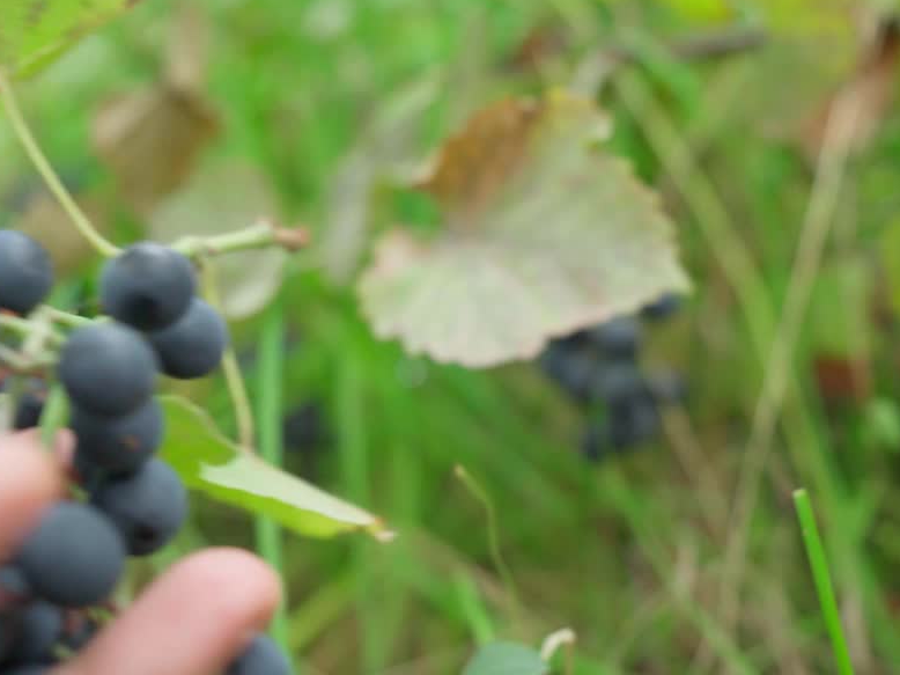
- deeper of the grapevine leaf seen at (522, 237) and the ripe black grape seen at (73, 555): The grapevine leaf
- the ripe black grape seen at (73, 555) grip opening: 0.6 inches
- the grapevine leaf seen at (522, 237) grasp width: 2.8 inches
